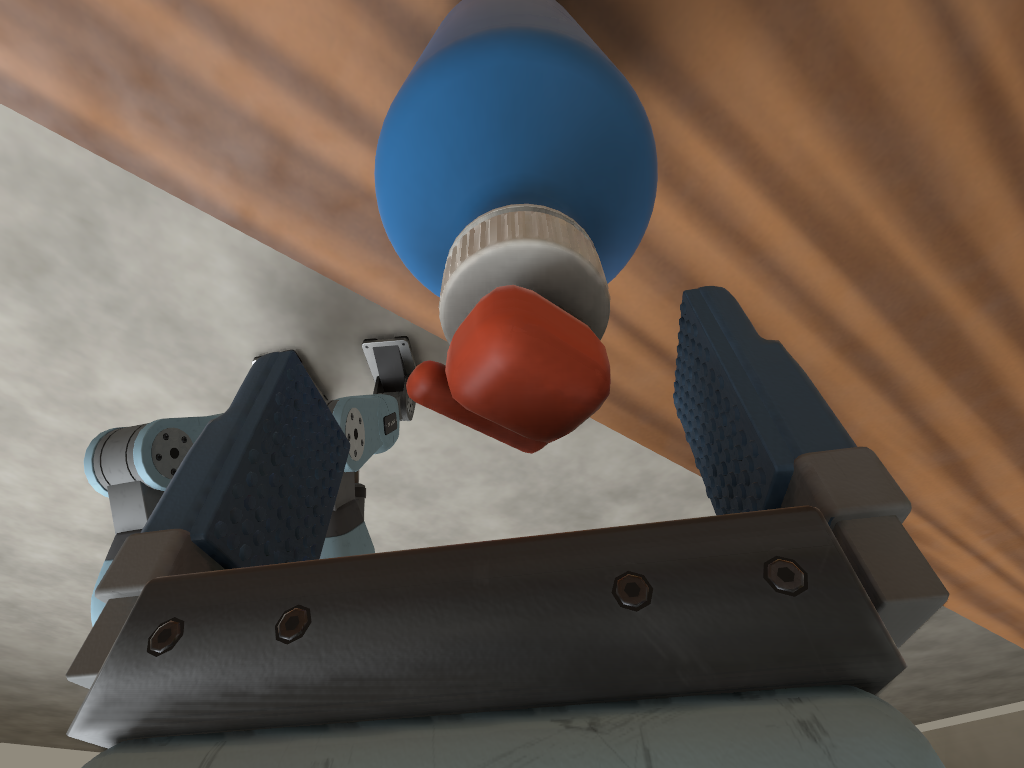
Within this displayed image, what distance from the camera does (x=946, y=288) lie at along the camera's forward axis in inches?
14.35

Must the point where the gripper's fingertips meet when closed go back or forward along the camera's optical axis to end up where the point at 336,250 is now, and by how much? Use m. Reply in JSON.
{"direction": "forward", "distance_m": 0.202}

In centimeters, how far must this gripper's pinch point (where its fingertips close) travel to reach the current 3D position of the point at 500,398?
4.4

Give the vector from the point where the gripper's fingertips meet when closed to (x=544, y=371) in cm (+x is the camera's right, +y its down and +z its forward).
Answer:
(1.0, 0.0, -4.7)

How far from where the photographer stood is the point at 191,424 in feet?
3.074

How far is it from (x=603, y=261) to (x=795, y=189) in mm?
240

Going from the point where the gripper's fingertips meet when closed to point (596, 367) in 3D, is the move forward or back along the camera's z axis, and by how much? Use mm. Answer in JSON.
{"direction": "back", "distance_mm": 42}

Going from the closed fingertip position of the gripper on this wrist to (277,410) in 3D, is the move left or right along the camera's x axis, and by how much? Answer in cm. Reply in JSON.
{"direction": "left", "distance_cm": 4.9}

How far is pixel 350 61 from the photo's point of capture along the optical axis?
0.855ft

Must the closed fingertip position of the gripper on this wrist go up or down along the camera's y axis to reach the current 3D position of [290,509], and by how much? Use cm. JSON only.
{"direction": "down", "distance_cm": 3.0}

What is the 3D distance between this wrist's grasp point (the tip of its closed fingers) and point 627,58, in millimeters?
226

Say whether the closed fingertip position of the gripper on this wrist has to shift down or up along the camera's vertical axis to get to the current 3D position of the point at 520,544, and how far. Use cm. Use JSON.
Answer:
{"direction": "down", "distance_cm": 2.3}

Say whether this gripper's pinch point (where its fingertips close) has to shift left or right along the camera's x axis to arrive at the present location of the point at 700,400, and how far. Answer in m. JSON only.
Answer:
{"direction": "right", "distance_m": 0.046}

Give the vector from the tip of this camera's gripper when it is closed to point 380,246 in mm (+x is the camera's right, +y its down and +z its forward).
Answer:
(-84, -91, 201)

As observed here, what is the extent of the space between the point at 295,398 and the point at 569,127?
0.096 m

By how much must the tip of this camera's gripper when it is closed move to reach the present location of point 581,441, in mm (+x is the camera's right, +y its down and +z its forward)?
(231, 189, 1472)

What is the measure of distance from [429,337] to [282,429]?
1211mm

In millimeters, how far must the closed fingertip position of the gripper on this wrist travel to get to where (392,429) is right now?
978

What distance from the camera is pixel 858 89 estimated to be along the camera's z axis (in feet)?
0.902

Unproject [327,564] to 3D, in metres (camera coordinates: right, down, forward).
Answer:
(-0.026, 0.025, 0.069)
